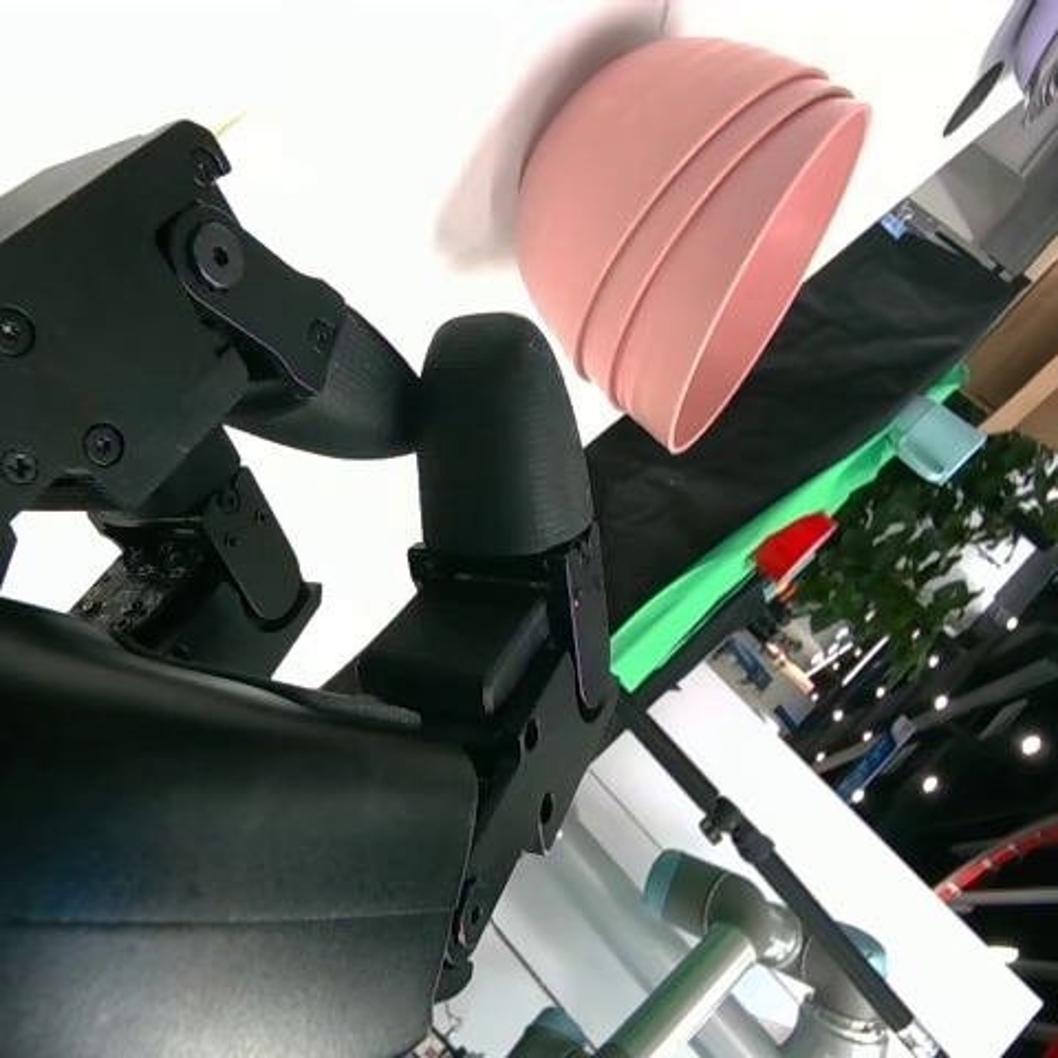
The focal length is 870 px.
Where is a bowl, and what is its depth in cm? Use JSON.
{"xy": [730, 258], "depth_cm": 24.5}
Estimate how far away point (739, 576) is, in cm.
98.3
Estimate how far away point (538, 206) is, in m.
0.285
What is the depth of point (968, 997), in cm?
164.6
